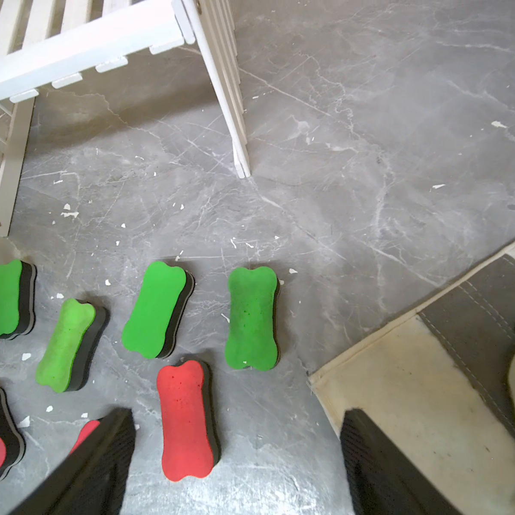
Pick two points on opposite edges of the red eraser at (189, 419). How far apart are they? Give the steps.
Physical size ≈ 3.6 cm
Edges: (162, 423), (211, 417)
Size in the image = √((211 − 162)² + (423 − 417)²) = 49 px
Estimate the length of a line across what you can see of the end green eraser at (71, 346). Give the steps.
Physical size ≈ 3.8 cm
Edges: (50, 340), (93, 354)
Size in the image = √((93 − 50)² + (354 − 340)²) = 45 px
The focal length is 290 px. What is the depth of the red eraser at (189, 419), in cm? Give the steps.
Distance = focal length × physical size ÷ size in the image = 290 × 3.6 ÷ 49 = 21.3 cm
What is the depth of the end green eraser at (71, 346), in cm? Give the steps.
Distance = focal length × physical size ÷ size in the image = 290 × 3.8 ÷ 45 = 24.5 cm
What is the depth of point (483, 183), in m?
0.223
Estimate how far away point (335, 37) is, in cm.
30.1
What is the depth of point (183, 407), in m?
0.209
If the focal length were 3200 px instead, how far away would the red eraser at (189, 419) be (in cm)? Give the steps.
Distance = focal length × physical size ÷ size in the image = 3200 × 3.6 ÷ 49 = 235.1 cm
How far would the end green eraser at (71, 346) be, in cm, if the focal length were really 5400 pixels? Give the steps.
Distance = focal length × physical size ÷ size in the image = 5400 × 3.8 ÷ 45 = 456.0 cm
